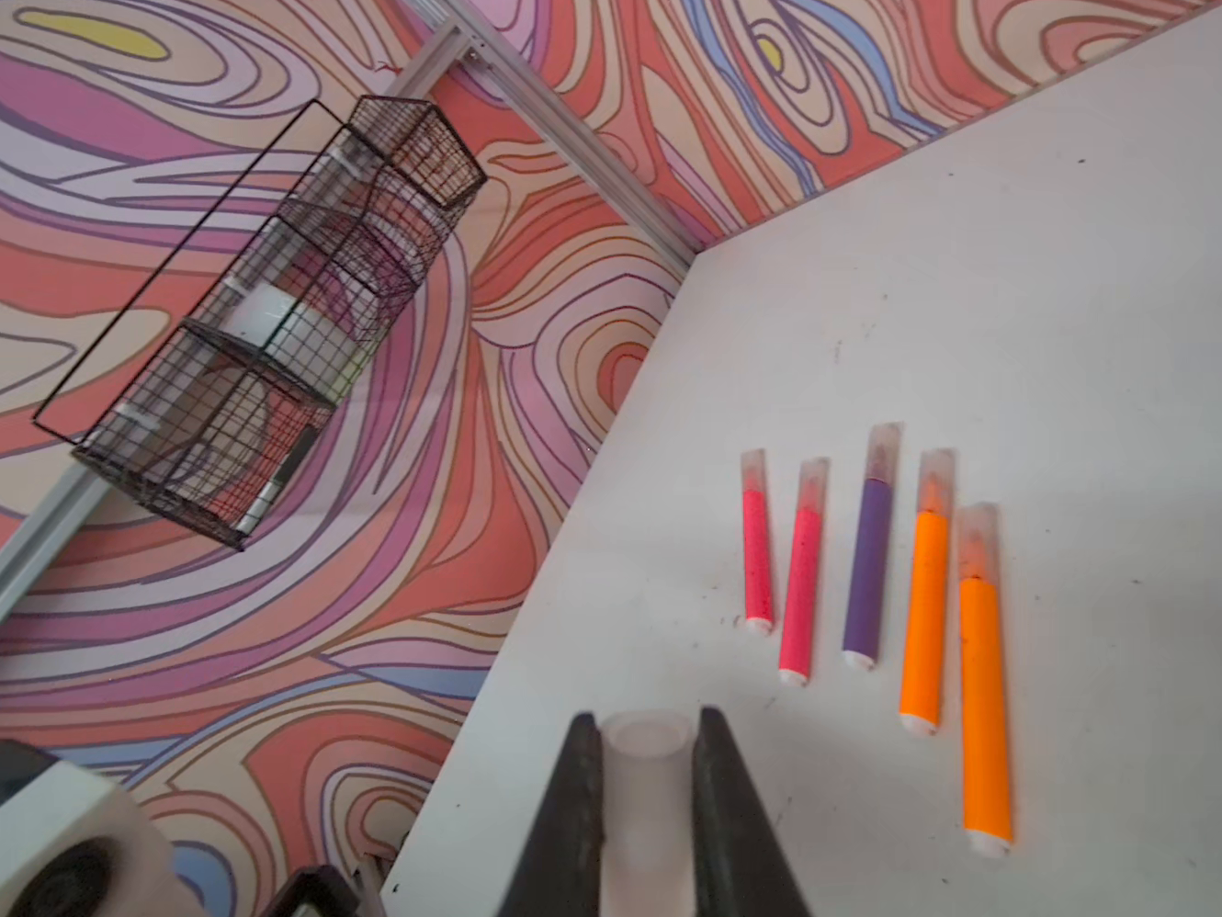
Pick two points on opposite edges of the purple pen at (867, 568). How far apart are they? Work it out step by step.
Physical size ~ 13.6 cm
Endpoints: (858, 667), (882, 424)
Size in pixels = sqrt((882 - 858)**2 + (667 - 424)**2) = 244 px
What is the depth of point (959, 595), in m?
0.28
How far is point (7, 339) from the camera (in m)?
0.50
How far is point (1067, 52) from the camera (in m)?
0.46
